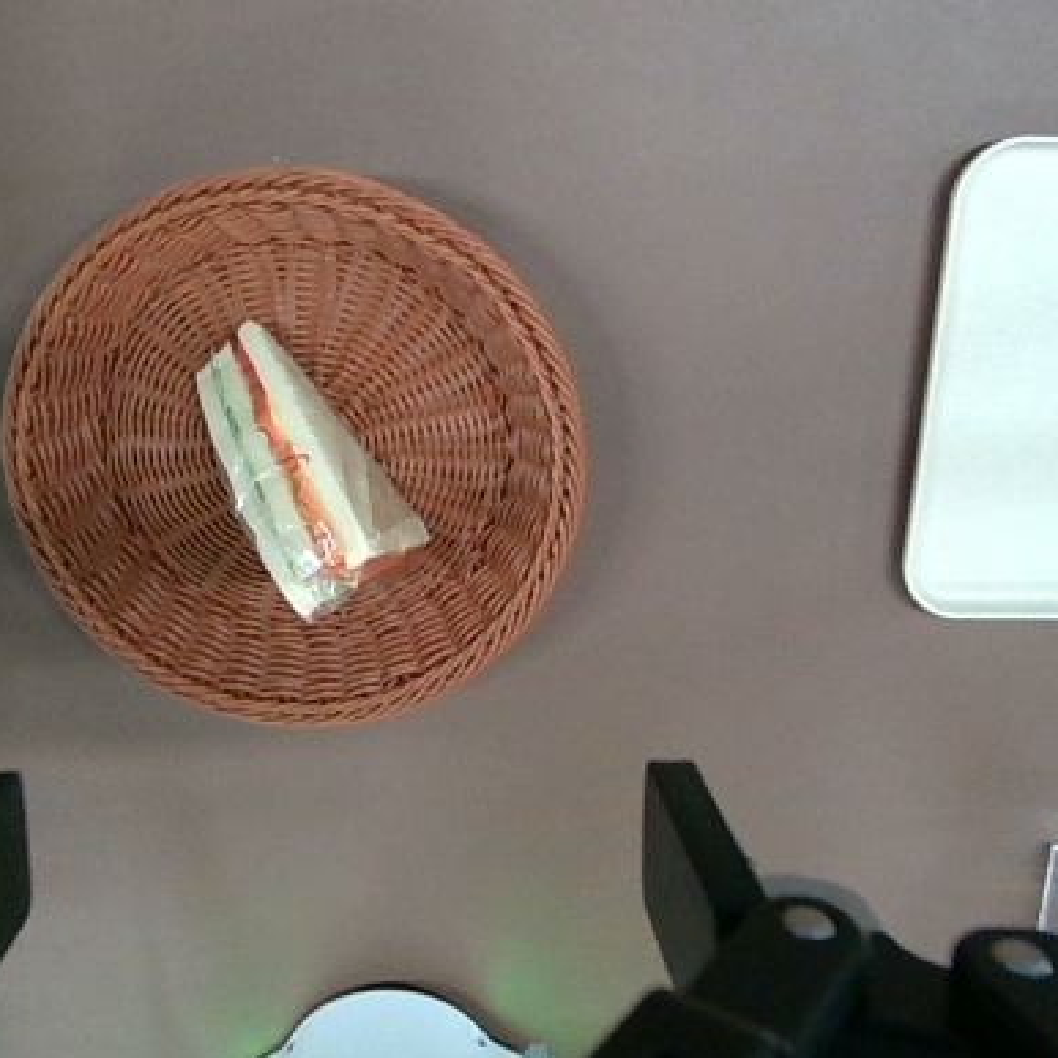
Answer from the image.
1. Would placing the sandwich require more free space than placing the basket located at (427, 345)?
No.
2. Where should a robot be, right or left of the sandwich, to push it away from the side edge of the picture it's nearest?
Left.
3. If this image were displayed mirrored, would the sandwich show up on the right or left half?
Right.
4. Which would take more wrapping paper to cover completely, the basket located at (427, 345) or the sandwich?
The basket.
